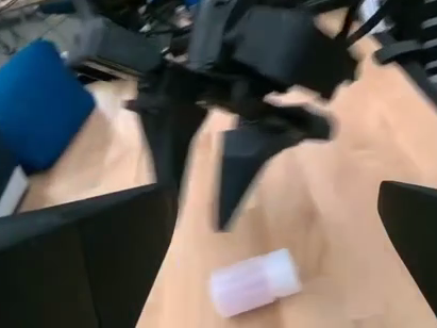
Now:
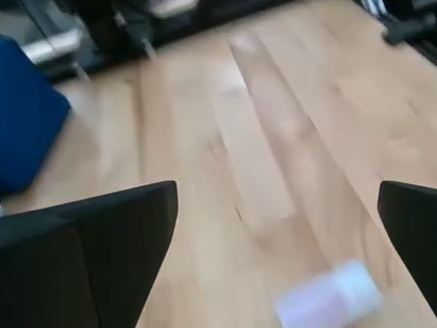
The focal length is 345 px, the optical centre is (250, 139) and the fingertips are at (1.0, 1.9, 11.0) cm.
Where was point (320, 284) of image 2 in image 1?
[247, 265]
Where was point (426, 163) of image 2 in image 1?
[380, 173]
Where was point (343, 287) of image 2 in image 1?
[266, 268]
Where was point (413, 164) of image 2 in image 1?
[369, 173]
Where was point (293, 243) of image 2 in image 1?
[246, 231]
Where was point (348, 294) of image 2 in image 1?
[268, 275]
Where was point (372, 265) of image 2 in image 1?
[306, 257]
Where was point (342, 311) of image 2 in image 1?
[264, 289]
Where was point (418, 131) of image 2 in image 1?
[381, 144]
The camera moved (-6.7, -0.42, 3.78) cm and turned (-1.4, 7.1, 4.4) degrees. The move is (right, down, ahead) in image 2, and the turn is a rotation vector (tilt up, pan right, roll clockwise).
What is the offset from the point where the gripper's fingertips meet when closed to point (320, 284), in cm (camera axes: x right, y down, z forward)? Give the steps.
Match in image 1: (247, 265)
Lens distortion: small
Corrected for the turn = (247, 265) rotated by (1.4, -7.1, -4.4) degrees = (214, 258)
Parallax in x = 214 - 320 = -106 px
Pixels from centre = 214 - 250 = -36 px
Depth = (focal length * move right - pixels from centre * move ahead) / parallax = (345 * (-6.7) - (-36) * 3.78) / (-106) = (-2311.5 - (-136.08)) / (-106) = -2175.42 / (-106) = 20.5 cm
Right of the camera = (x - centre x) * depth / focal length = (320 - 250) * 20.5 / 345 = 4.2 cm
Down from the camera = (y - centre y) * depth / focal length = (284 - 139) * 20.5 / 345 = 8.6 cm
Offset = (right, down, depth) - fingertips = (4.2, 8.6, 20.5) - (1.0, 1.9, 11.0) = (3.2, 6.7, 9.5) cm
Between the fingers? no
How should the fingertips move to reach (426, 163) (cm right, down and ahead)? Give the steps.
Match in image 1: (380, 173)
Lens distortion: small
Corrected for the turn = (380, 173) rotated by (1.4, -7.1, -4.4) degrees = (335, 155)
Parallax in x = 335 - 426 = -91 px
Pixels from centre = 335 - 250 = 85 px
Depth = (focal length * move right - pixels from centre * move ahead) / parallax = (345 * (-6.7) - 85 * 3.78) / (-91) = (-2311.5 - 321.3) / (-91) = -2632.8 / (-91) = 28.9 cm
Right of the camera: about 14.9 cm
Down from the camera: about 2.0 cm
Offset = (right, down, depth) - fingertips = (14.9, 2.0, 28.9) - (1.0, 1.9, 11.0) = (13.9, 0.1, 17.9) cm
Between the fingers? no
